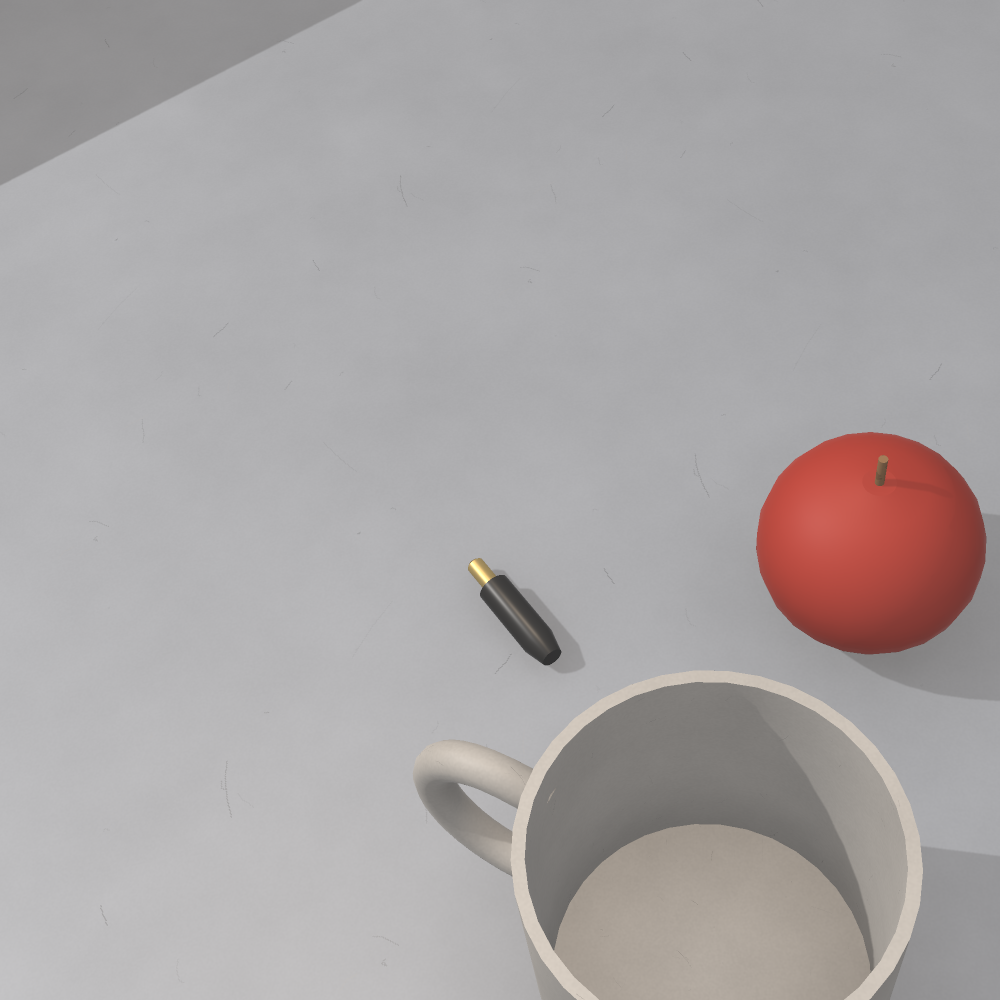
Along the viewing direction, how far away is the plug at 516,613?
[a] 0.442 metres
[b] 2.665 metres
[c] 0.804 metres
[d] 1.464 metres
a
In this picture, how far from the camera is pixel 884,743?
[a] 0.210 metres
[b] 0.416 metres
b
How far do you reckon the mug at 697,845 is from pixel 126,477?
[a] 0.137 metres
[b] 0.083 metres
[c] 0.050 metres
[d] 0.225 metres
d
Estimate the distance between the camera and the mug at 697,845.
[a] 0.094 metres
[b] 0.194 metres
[c] 0.401 metres
[d] 0.045 metres
c
